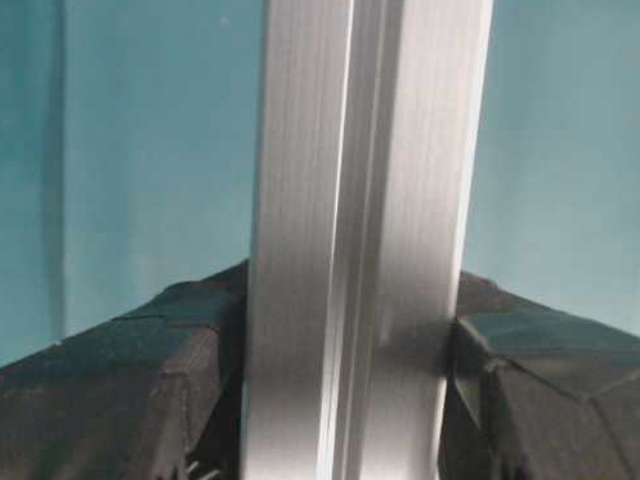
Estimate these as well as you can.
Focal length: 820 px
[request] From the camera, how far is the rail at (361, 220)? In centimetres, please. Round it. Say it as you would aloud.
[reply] Twelve centimetres.
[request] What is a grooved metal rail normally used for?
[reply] It is normally used to build frames or to guide and support sliding parts.
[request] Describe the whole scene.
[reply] A shiny silver metal bar with lengthwise grooves runs from the top to the bottom of the view, leaning slightly. Dark gripper fingers reach in from the lower left and lower right on either side of it. The background is a plain blue-green surface with a darker vertical line on the left.
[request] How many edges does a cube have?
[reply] Twelve edges
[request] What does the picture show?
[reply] A silver metal bar with grooves along its length stands upright between two dark gripper fingers, in front of a blue-green background.
